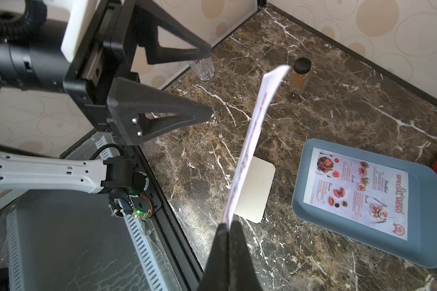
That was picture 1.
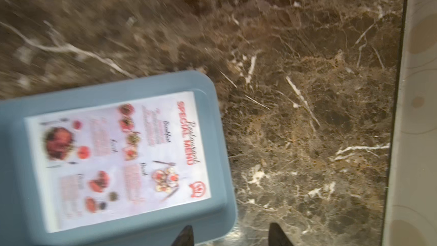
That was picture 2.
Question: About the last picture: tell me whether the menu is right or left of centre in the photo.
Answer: Left.

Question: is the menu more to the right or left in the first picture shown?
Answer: Right.

